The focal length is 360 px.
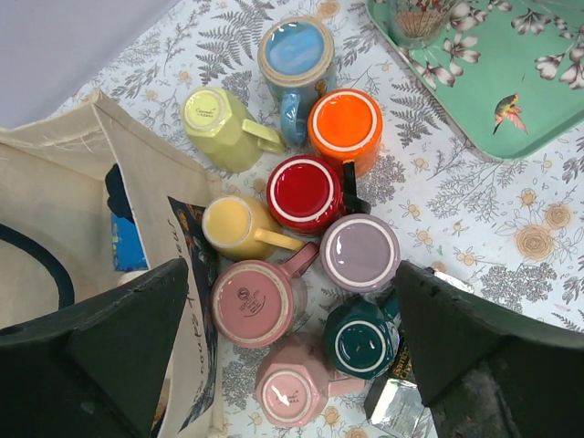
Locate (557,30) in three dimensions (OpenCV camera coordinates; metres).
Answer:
(0.334, -0.242, 0.444)

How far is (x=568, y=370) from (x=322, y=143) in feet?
1.159

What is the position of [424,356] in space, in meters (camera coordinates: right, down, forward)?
(0.043, 0.044, 0.115)

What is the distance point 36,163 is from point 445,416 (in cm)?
39.9

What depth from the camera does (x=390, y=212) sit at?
453mm

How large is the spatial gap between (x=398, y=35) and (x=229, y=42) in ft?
0.791

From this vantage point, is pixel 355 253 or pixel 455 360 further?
pixel 355 253

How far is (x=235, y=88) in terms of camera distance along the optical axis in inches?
20.16

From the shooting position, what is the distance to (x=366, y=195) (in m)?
0.460

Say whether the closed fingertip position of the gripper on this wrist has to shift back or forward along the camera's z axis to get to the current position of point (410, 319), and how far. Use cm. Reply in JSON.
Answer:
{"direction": "back", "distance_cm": 2.0}

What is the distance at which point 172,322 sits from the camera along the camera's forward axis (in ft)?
0.432

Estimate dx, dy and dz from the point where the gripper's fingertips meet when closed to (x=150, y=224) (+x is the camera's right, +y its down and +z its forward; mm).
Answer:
(-101, -18, 106)

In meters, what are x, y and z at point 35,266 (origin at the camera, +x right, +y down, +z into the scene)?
(-0.260, 0.045, 0.355)

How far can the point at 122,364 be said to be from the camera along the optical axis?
94 mm

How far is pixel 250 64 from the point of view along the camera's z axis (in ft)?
1.684

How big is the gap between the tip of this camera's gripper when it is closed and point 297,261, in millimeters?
237

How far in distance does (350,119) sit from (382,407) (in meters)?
0.316

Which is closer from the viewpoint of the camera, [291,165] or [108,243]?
[291,165]

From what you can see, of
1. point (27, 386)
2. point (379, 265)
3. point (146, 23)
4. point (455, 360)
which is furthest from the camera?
point (146, 23)

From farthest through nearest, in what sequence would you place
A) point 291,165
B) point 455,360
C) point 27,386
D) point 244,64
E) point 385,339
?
point 244,64 → point 291,165 → point 385,339 → point 455,360 → point 27,386

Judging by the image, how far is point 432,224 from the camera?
1.451ft

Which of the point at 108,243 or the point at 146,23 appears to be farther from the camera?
the point at 146,23

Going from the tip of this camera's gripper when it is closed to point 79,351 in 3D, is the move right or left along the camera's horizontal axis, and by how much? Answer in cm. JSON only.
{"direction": "left", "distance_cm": 4.4}

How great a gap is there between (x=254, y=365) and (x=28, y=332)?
414 mm

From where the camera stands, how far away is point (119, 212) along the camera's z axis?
9.28 inches

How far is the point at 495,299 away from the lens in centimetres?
41.8

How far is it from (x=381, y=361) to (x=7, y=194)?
0.372m
